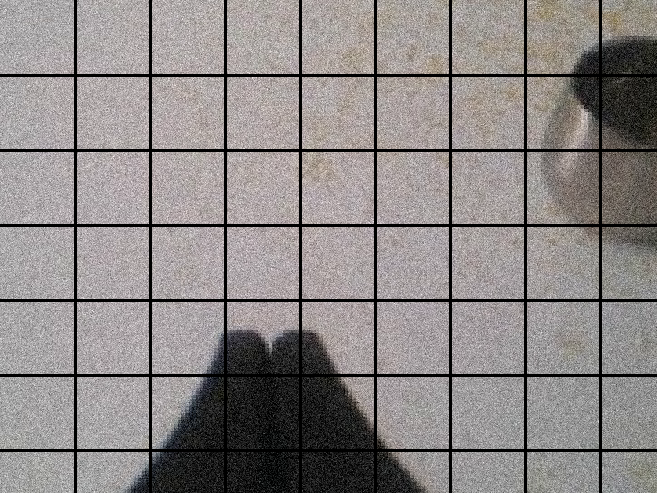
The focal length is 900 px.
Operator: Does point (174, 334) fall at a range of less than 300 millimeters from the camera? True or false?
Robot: false
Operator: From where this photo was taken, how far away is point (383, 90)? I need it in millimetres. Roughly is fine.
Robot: 512
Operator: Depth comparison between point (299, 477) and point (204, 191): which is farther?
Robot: point (204, 191)
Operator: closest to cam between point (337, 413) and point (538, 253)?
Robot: point (337, 413)
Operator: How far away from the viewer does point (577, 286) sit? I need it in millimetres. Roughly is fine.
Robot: 430
